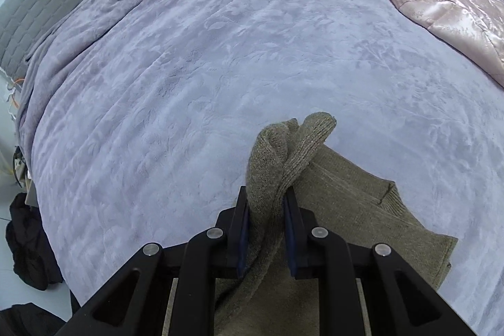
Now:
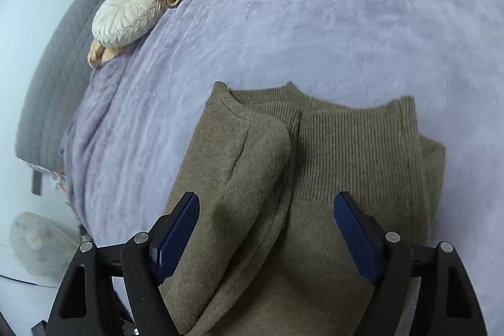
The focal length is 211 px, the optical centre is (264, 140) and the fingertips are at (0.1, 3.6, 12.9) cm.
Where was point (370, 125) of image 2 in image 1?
[430, 245]
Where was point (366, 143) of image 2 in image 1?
[424, 255]
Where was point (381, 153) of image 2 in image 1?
[427, 264]
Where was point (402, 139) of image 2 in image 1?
[442, 261]
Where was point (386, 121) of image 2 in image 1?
[439, 247]
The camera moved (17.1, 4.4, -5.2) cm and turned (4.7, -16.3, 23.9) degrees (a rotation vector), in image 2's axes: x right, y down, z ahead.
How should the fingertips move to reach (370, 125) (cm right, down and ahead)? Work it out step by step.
Same point in image 1: (430, 245)
Lens distortion: too large to triangulate
Estimated depth ≈ 13.6 cm
Right of the camera ≈ 7.5 cm
Down from the camera ≈ -1.1 cm
Offset = (right, down, depth) - fingertips = (7.5, -1.1, 13.6) - (0.1, 3.6, 12.9) = (7.4, -4.7, 0.7) cm
Between the fingers? no
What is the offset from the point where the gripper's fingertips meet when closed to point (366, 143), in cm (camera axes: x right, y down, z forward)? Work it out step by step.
Same point in image 1: (424, 255)
Lens distortion: too large to triangulate
Estimated depth ≈ 13.6 cm
Right of the camera ≈ 7.1 cm
Down from the camera ≈ 0.2 cm
Offset = (right, down, depth) - fingertips = (7.1, 0.2, 13.6) - (0.1, 3.6, 12.9) = (7.0, -3.4, 0.7) cm
Between the fingers? no
